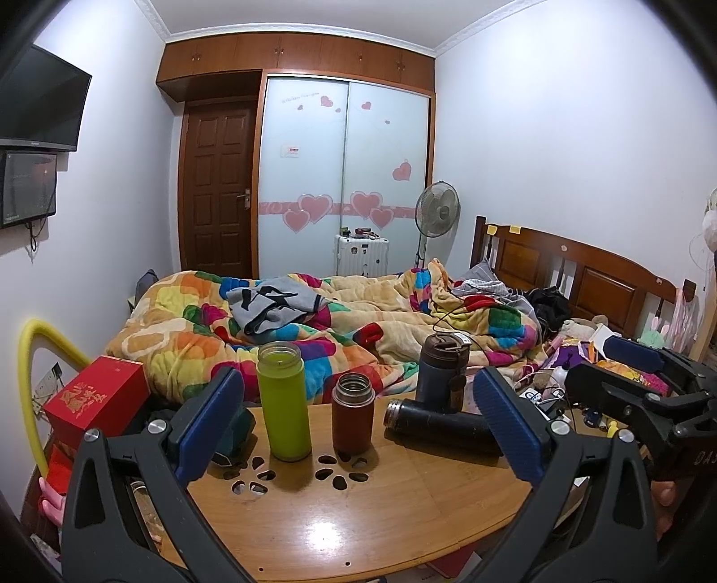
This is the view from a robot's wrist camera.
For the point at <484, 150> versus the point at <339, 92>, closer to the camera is the point at <484, 150>.
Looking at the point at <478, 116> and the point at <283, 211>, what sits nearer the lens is the point at <478, 116>.
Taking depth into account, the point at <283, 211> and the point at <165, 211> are 1.4 m apart.
